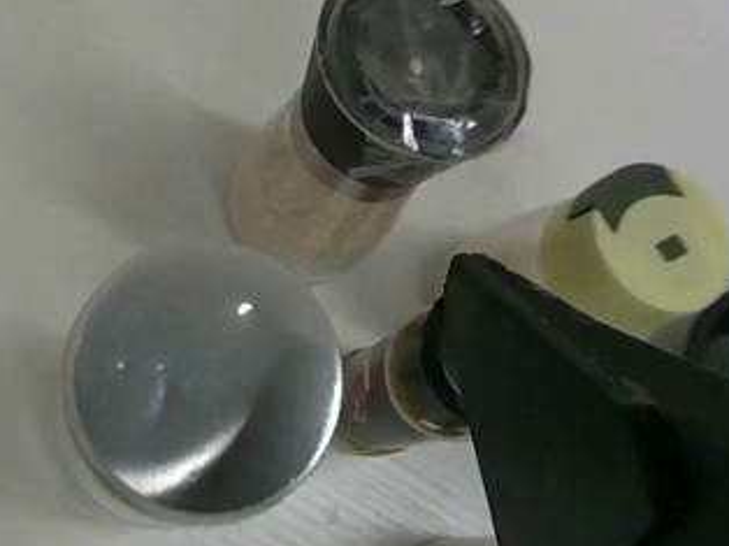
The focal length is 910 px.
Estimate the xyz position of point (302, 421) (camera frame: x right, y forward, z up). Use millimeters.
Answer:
(-13, 190, -30)

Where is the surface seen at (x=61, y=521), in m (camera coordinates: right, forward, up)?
(-0.103, 0.306, -0.085)

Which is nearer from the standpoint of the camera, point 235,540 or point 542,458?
point 542,458

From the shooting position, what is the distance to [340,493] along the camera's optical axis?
341 mm

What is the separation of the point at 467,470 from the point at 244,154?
0.480 feet

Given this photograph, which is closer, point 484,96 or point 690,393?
point 690,393

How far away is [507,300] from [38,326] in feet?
0.788

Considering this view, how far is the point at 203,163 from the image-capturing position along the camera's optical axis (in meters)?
0.357

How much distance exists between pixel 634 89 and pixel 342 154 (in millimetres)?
231

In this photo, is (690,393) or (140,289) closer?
(690,393)

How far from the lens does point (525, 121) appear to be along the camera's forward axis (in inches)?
16.30

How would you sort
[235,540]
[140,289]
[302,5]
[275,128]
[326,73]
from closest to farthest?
[140,289] → [326,73] → [275,128] → [235,540] → [302,5]

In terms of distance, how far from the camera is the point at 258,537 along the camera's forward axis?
32.7 centimetres

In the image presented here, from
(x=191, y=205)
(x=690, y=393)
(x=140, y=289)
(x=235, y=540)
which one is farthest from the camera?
(x=191, y=205)

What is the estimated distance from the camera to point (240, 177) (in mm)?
338

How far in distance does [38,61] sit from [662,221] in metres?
0.237

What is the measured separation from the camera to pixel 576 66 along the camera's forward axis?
0.433 m

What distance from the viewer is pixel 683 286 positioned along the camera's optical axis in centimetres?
28.3

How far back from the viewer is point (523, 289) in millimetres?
126

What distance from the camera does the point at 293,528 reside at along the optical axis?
0.332m

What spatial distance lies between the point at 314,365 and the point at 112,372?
42 millimetres

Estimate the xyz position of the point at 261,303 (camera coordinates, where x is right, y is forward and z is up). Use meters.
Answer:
(-0.022, 0.194, -0.006)

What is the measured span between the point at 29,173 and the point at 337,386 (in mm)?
194
